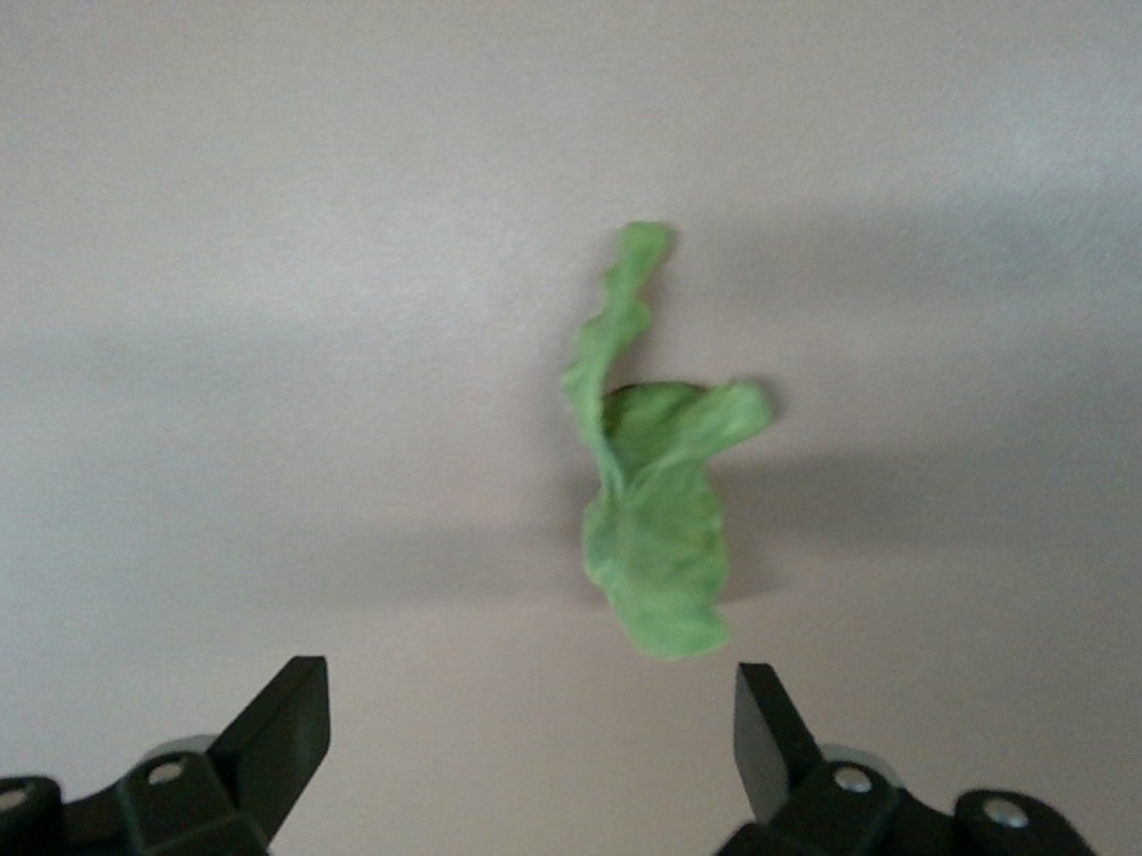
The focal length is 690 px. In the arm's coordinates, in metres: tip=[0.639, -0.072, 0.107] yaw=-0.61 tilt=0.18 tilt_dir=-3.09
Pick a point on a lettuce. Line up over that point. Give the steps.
Lettuce: pixel (657, 518)
Going straight down, the gripper lands at: (587, 547)
Error right in the image ≈ 0.025 m
Error up in the image ≈ 0.014 m
Image right, in the arm's axes = (cos(yaw), sin(yaw)) = (cos(-0.61), sin(-0.61)) = (0.820, -0.573)
Image up, in the arm's axes = (-sin(yaw), cos(yaw)) = (0.573, 0.820)
Move = error right × image right + error up × image up = 0.025 × (0.820, -0.573) + 0.014 × (0.573, 0.820) = (0.029, -0.003) m
Target = tip + move = (0.639, -0.072) + (0.029, -0.003) = (0.668, -0.075) m
Length of the move = √(0.029² + (-0.003)²) = 0.029 m
Lined up before moving (within 0.02 m)? 0.029 ≥ 0.02, so no
